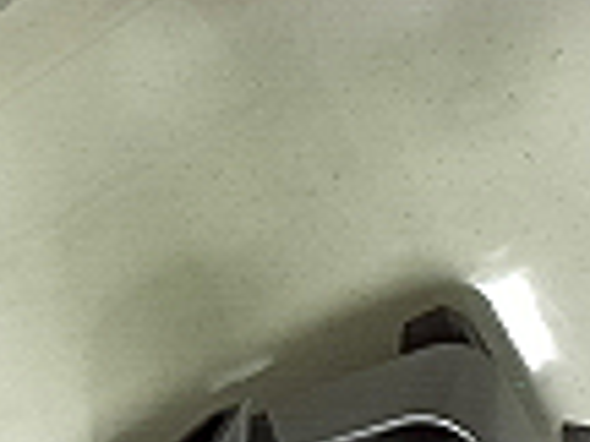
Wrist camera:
Prompt: The point at (8,46) — depth, in mm? Roughly is fine.
Response: Roughly 856 millimetres

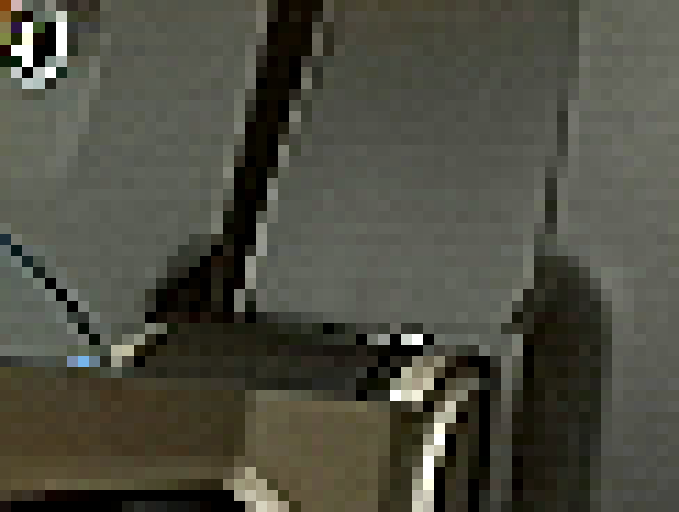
Prompt: The point at (617,194) — depth, in mm? Roughly is fine.
Response: Roughly 458 millimetres

